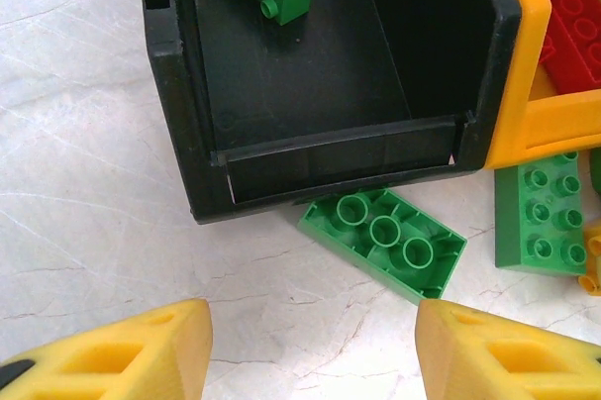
Input: Which direction would be a mistaken instruction for sliding from the green block seen at x=379, y=233 over to the red lego seen at x=592, y=58 in this image, left or right?
Output: Left
Input: If the image were wrongly displayed as its mirror image, which way would one look from the green block seen at x=379, y=233 to find the red lego seen at x=592, y=58, left or right?
Output: Left
Input: Counting everything to the gripper's left as seen by the camera, is the green lego seen at x=538, y=198 one of the things counted?
Output: No
Input: Poking the green lego seen at x=538, y=198 so it moves toward the image's vertical centre line: left or right side?
Output: Right
